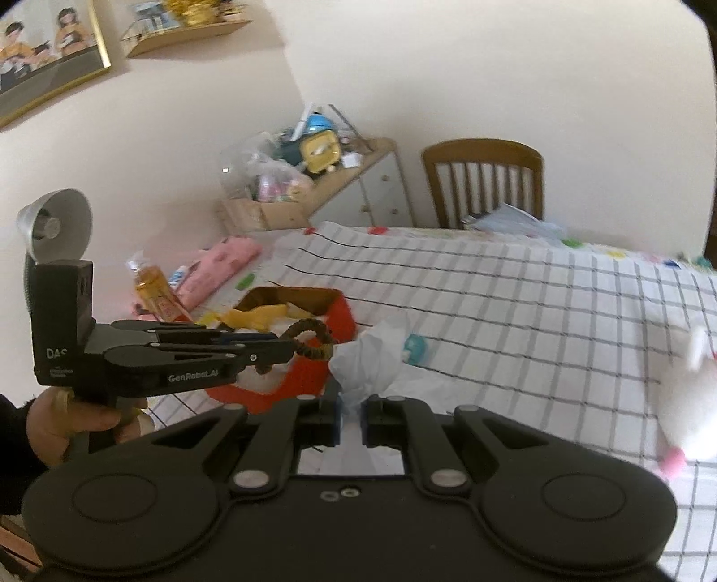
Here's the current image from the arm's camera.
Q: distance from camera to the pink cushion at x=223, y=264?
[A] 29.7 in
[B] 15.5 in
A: A
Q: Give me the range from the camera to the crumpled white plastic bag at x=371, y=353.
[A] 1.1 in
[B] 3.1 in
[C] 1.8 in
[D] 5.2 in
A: D
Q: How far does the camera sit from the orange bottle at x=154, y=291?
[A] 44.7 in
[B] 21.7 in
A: B
